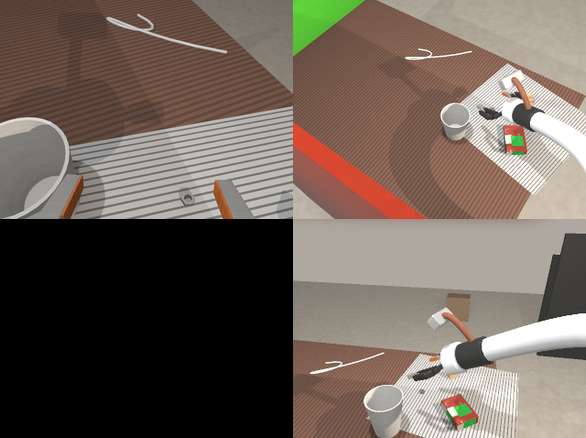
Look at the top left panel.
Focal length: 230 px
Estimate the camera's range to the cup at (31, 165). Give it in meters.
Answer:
0.242 meters
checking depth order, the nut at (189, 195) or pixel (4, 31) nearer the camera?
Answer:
the nut at (189, 195)
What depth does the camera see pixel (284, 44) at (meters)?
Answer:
1.859 meters
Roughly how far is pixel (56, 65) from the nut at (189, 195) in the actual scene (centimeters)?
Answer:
29.7 centimeters
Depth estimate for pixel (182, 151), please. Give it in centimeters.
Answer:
29.1 centimeters
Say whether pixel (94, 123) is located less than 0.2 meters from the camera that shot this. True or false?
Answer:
false
